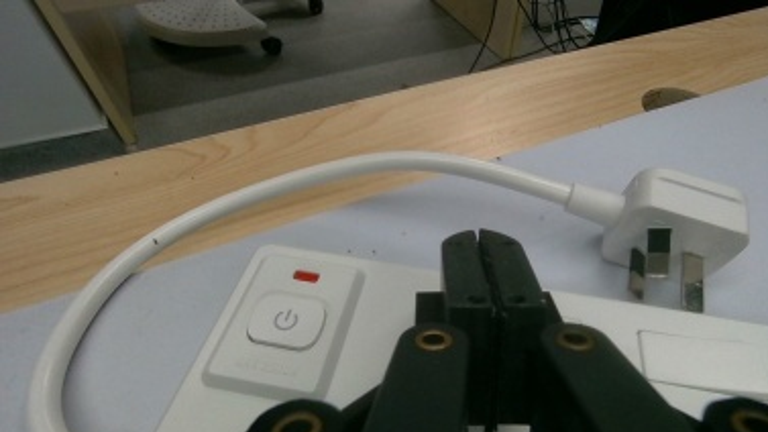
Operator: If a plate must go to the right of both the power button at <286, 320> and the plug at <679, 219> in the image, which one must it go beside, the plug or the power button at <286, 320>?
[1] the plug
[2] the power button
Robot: [1]
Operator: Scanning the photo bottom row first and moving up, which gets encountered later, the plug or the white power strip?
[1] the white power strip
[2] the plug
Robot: [2]
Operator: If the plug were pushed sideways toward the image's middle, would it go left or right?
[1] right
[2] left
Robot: [2]
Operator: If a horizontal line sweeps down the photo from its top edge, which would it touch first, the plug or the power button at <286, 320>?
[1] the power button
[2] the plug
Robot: [2]
